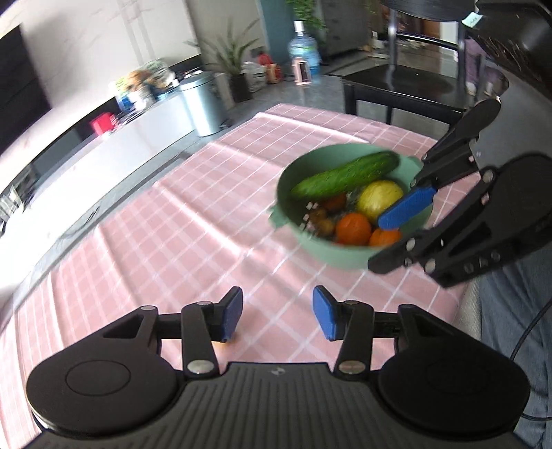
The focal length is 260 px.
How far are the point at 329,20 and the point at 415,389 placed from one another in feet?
9.740

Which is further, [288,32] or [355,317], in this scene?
[288,32]

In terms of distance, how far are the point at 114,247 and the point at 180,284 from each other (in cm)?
19.7

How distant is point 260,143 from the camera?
0.556 metres

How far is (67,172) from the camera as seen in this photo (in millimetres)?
1122

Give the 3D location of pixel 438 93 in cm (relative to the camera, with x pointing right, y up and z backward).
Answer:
(48.8, 41.0, -58.5)

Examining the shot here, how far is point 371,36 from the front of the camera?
265.9 centimetres

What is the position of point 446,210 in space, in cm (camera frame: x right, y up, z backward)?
(26.3, 2.9, -33.7)

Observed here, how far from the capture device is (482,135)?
0.117m

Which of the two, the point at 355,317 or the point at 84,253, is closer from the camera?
the point at 355,317

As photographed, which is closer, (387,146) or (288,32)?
(387,146)

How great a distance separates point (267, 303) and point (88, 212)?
5.090ft

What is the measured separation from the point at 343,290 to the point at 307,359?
0.092 m

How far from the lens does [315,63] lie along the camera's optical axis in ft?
6.743

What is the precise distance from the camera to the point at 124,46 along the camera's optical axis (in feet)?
3.873

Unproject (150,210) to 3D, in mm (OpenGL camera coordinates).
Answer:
(-252, 38, -474)

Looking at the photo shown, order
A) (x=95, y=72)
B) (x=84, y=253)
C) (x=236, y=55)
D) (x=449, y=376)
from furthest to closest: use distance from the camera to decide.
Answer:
(x=236, y=55) > (x=95, y=72) > (x=84, y=253) > (x=449, y=376)

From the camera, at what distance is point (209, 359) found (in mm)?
65

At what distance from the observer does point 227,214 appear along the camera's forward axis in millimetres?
418

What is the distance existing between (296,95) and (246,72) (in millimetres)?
487

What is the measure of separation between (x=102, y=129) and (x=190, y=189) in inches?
54.50

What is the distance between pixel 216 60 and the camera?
1723mm

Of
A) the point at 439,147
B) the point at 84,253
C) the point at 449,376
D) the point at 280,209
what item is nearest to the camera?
the point at 449,376
